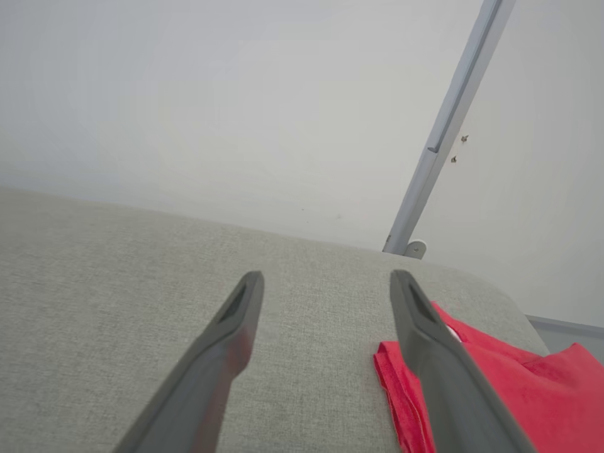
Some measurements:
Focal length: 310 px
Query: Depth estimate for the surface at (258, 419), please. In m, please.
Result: 0.21 m
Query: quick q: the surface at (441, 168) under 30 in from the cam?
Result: Yes
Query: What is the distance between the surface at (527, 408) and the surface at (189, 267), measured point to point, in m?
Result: 0.30 m
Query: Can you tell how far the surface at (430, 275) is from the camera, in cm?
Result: 39 cm
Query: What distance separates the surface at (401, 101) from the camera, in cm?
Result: 46 cm
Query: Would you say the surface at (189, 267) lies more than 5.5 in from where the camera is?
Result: Yes
